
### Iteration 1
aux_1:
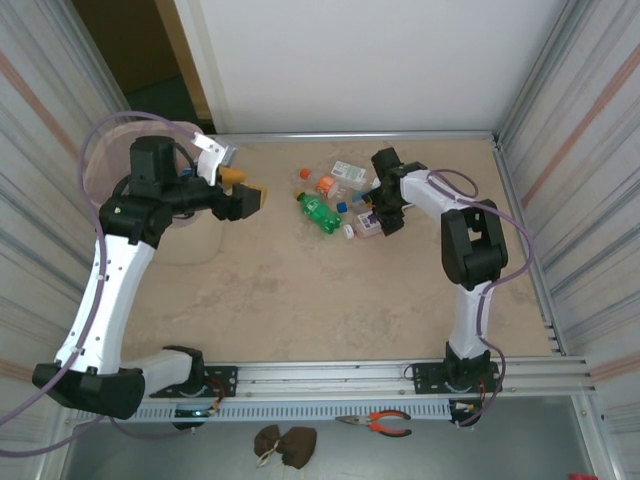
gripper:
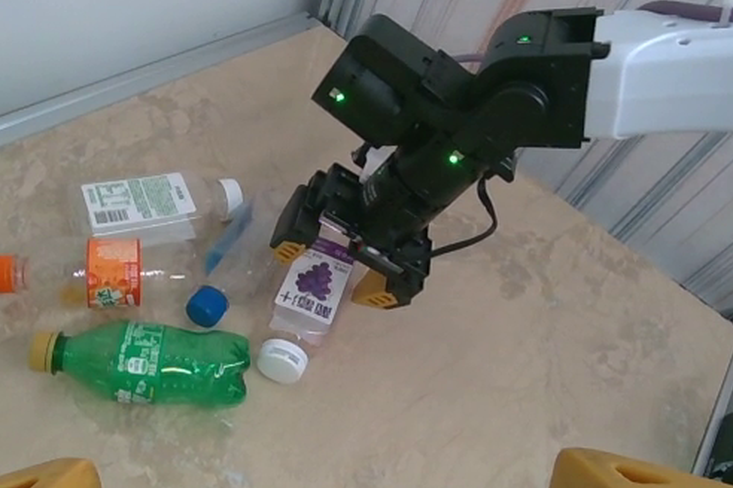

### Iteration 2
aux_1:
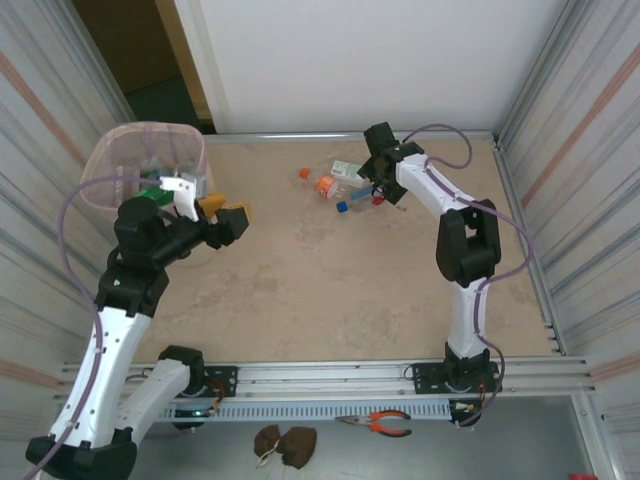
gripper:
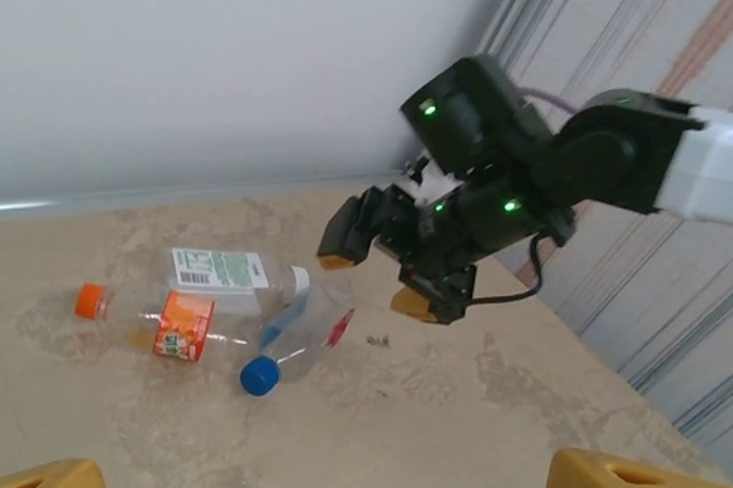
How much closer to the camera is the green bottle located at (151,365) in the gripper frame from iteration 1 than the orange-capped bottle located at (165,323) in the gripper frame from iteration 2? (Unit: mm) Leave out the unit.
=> 77
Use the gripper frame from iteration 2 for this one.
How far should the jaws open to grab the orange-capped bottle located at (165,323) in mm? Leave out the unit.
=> 57
